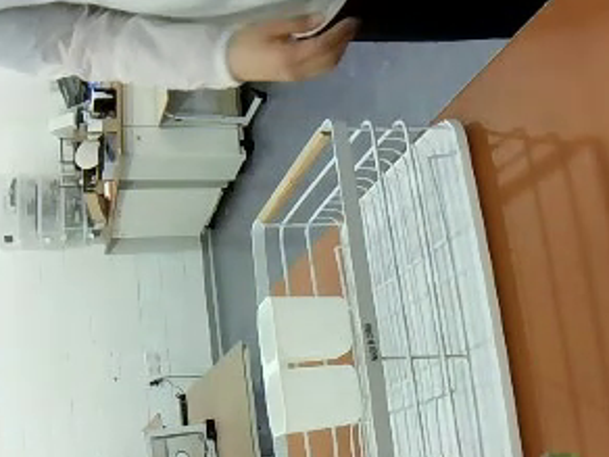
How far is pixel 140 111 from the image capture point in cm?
426.0

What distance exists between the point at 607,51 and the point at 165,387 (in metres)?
4.777

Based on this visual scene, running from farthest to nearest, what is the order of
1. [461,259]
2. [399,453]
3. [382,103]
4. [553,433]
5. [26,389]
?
1. [26,389]
2. [382,103]
3. [399,453]
4. [461,259]
5. [553,433]

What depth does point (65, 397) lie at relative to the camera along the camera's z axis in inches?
185.63

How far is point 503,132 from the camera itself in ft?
2.199

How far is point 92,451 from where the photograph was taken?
4654 millimetres

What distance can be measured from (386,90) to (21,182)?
10.352 ft

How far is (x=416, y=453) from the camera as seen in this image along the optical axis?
2.626 ft

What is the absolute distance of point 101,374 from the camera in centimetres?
486.8

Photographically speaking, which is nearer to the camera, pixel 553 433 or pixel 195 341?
pixel 553 433

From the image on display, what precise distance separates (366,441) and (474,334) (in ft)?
0.886

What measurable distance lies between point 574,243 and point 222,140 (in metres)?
4.062

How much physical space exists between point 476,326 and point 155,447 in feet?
6.769

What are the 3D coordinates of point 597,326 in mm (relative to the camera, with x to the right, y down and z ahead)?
(225, 73, 545)

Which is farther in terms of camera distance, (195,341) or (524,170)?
(195,341)

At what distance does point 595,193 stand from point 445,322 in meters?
0.229

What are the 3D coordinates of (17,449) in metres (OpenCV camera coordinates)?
(-1.857, 1.383, 4.461)

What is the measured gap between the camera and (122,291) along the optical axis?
5128 millimetres

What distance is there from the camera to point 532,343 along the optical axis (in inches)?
24.76

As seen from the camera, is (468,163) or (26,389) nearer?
(468,163)

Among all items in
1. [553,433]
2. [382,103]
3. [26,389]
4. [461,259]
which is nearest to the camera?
[553,433]

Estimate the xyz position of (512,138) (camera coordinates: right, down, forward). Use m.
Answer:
(0.186, -0.083, 0.661)

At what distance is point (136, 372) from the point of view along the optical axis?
496.2 cm
